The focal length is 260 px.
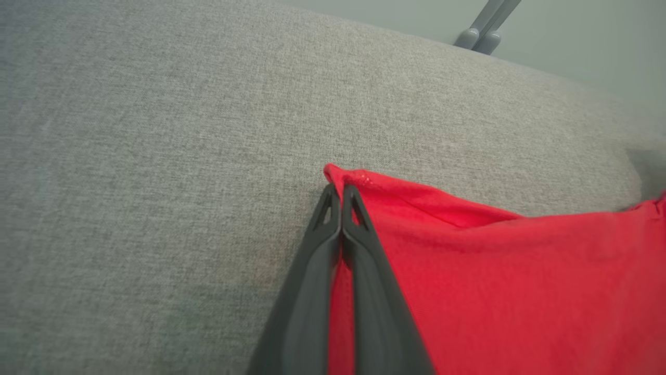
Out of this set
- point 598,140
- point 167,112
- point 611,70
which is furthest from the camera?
point 611,70

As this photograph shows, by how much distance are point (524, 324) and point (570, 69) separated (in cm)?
75.0

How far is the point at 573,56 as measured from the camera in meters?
0.56

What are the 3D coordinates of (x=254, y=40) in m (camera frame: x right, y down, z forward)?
(-0.050, -0.089, 0.163)

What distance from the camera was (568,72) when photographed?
0.59 m

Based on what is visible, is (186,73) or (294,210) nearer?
(294,210)

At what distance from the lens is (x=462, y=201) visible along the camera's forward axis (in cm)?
13.6

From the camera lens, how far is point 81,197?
0.335ft

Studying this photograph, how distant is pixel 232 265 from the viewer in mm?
103

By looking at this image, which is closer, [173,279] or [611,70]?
[173,279]

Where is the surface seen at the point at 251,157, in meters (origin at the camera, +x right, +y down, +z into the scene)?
(-0.040, -0.011, 0.125)

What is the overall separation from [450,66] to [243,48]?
6.25 inches

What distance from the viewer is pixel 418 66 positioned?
0.19 m

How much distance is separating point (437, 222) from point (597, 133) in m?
0.20

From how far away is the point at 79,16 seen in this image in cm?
14.7

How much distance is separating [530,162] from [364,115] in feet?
0.39

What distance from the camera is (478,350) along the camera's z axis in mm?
111

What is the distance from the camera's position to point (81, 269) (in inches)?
3.62

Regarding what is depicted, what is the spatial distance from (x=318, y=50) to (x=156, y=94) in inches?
4.01

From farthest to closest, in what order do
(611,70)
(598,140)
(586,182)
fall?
(611,70) → (598,140) → (586,182)

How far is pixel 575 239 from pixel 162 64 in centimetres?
25.9

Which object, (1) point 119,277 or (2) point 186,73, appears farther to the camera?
(2) point 186,73

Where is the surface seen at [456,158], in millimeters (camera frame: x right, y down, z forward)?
(75, -12, 152)
